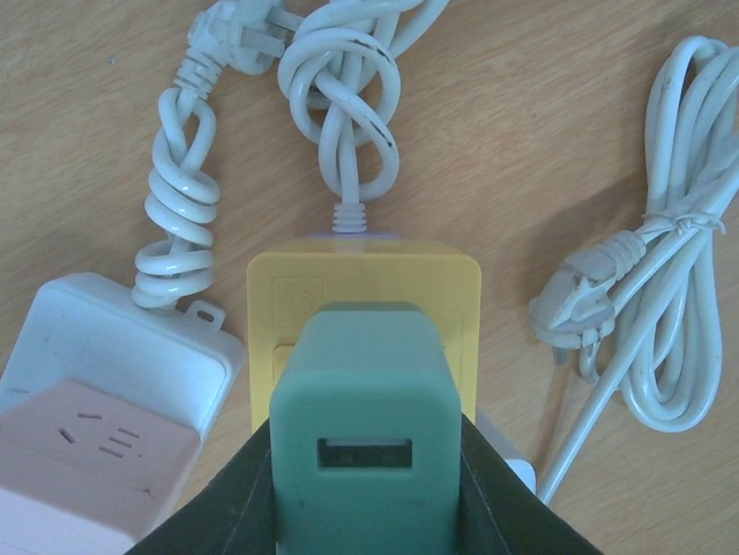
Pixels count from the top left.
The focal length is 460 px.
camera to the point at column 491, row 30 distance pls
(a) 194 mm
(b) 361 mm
a

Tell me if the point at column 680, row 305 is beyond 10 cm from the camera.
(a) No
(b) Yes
b

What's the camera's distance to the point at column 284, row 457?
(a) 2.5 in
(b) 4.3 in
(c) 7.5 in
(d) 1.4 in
a

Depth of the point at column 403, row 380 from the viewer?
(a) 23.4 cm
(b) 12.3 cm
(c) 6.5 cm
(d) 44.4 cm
c

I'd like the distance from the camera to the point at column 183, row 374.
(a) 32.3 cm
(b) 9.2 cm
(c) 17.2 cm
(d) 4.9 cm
c

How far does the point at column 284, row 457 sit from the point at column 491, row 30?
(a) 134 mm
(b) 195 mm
b

